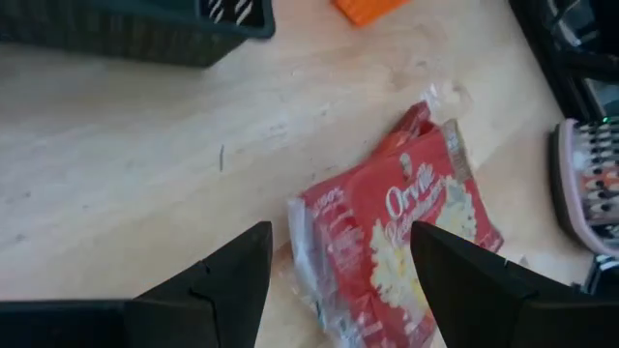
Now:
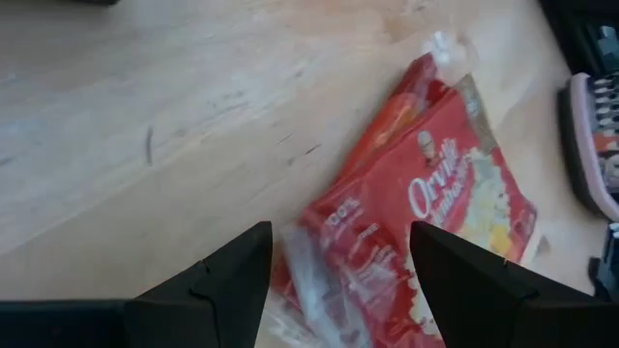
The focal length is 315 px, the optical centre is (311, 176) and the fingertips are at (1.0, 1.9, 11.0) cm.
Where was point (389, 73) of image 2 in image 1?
[391, 115]
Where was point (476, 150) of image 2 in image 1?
[451, 177]
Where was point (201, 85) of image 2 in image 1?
[256, 120]
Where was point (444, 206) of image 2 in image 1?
[415, 213]
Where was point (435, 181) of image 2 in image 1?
[410, 193]
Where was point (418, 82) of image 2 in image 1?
[413, 123]
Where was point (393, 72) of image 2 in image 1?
[394, 113]
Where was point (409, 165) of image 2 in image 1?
[389, 177]
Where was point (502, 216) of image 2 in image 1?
[468, 234]
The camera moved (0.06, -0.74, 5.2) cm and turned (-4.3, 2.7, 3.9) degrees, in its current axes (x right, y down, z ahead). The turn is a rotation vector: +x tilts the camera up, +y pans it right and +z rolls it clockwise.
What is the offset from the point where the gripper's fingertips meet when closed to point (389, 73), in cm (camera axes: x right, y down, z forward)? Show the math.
Match in image 1: (391, 115)
Lens distortion: small
With the camera's turn undone = (391, 115) rotated by (4.3, -2.7, -3.9) degrees = (372, 86)
Disparity in x = 372 - 389 = -17 px
Pixels from centre = 372 - 311 = 61 px
Depth = (focal length · move right - pixels from centre · move ahead) / disparity = (315 · 0.06 - 61 · 5.2) / (-17) = (18.9 - 317.2) / (-17) = -298.3 / (-17) = 17.5 cm
Right of the camera = (x - centre x) · depth / focal length = (389 - 311) · 17.5 / 315 = 4.3 cm
Down from the camera = (y - centre y) · depth / focal length = (73 - 176) · 17.5 / 315 = -5.7 cm
Offset = (right, down, depth) - fingertips = (4.3, -5.7, 17.5) - (1.0, 1.9, 11.0) = (3.3, -7.6, 6.5) cm
Between the fingers? no
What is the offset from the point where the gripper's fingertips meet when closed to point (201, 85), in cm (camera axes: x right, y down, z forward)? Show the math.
Match in image 1: (256, 120)
Lens distortion: small
With the camera's turn undone = (256, 120) rotated by (4.3, -2.7, -3.9) degrees = (235, 99)
Disparity in x = 235 - 201 = 34 px
Pixels from centre = 235 - 311 = -76 px
Depth = (focal length · move right - pixels from centre · move ahead) / disparity = (315 · 0.06 - (-76) · 5.2) / 34 = (18.9 - (-395.2)) / 34 = 414.1 / 34 = 12.2 cm
Right of the camera = (x - centre x) · depth / focal length = (201 - 311) · 12.2 / 315 = -4.3 cm
Down from the camera = (y - centre y) · depth / focal length = (85 - 176) · 12.2 / 315 = -3.5 cm
Offset = (right, down, depth) - fingertips = (-4.3, -3.5, 12.2) - (1.0, 1.9, 11.0) = (-5.3, -5.4, 1.2) cm
Between the fingers? no
